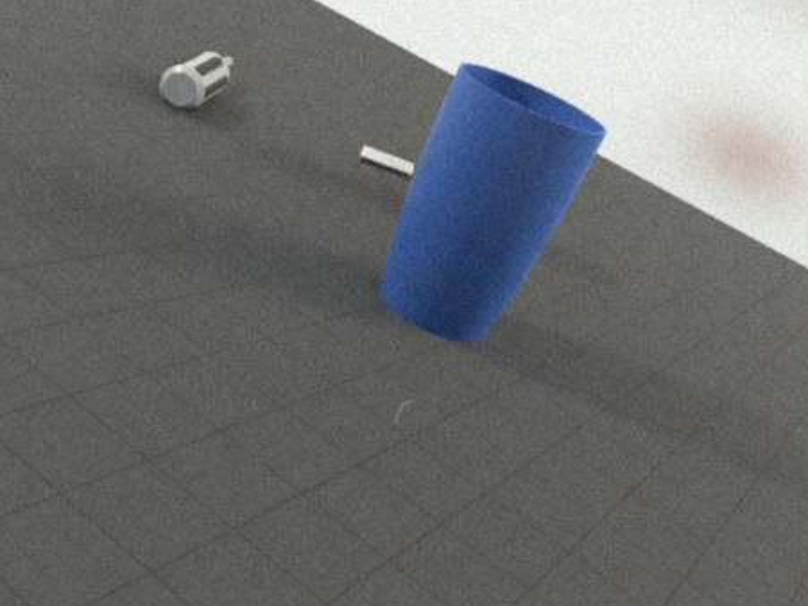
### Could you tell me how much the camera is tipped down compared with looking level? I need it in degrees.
21 deg

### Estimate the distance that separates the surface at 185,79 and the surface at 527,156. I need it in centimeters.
22 cm

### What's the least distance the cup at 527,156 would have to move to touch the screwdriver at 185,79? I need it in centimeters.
16 cm

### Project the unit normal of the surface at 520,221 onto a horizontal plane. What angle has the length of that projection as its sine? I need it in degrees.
87 deg

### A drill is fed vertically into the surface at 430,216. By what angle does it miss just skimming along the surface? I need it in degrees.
4 deg

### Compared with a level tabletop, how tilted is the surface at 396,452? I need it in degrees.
0 deg

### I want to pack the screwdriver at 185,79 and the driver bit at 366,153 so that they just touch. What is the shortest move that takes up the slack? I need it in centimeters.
8 cm

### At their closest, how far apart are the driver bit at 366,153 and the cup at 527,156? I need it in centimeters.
15 cm

